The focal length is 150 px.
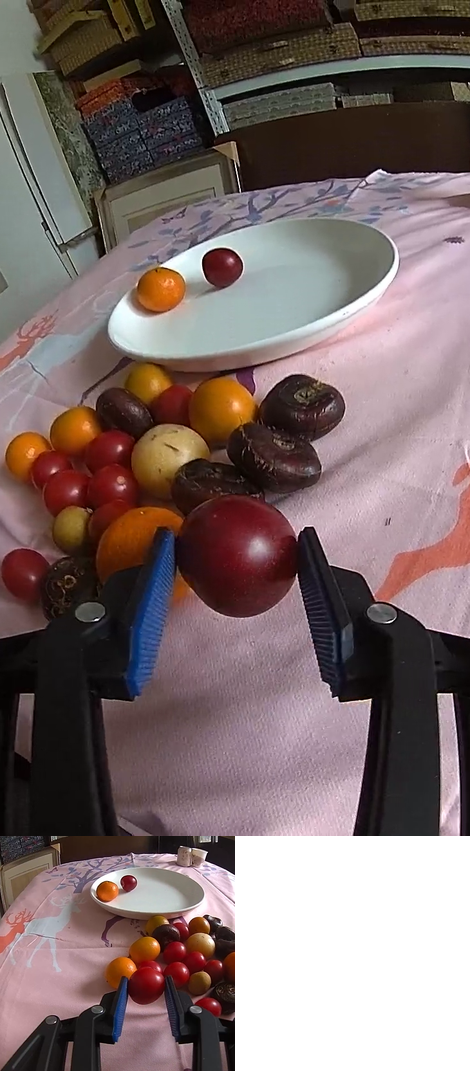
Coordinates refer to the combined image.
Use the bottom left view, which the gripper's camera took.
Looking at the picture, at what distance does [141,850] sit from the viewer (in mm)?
1117

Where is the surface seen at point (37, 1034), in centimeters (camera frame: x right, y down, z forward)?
(-4.2, 4.1, 6.2)

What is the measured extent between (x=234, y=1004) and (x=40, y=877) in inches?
29.24

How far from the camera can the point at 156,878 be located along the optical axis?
1.272ft

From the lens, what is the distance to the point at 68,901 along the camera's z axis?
13.75 inches

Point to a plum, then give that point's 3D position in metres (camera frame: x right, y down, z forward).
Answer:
(129, 882), at (0.023, -0.166, 0.336)

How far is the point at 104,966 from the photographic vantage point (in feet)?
0.683

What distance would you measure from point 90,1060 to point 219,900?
0.427 meters

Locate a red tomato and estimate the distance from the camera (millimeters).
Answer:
(147, 991), 112 millimeters

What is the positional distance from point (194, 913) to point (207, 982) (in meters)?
0.184

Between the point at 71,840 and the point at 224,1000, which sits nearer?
the point at 224,1000

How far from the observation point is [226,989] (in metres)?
0.136

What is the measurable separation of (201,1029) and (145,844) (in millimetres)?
1434

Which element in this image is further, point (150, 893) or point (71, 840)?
point (71, 840)

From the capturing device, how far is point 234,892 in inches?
13.79

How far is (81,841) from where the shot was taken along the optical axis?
1026 millimetres

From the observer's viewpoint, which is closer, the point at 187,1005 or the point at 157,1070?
the point at 187,1005

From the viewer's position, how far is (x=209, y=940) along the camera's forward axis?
0.184 metres

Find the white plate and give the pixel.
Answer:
(163,894)

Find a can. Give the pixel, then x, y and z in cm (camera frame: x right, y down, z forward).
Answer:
(184, 856), at (27.0, -41.5, 50.7)

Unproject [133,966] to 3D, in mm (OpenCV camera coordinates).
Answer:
(18, 15, 170)

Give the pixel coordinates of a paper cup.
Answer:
(199, 857)
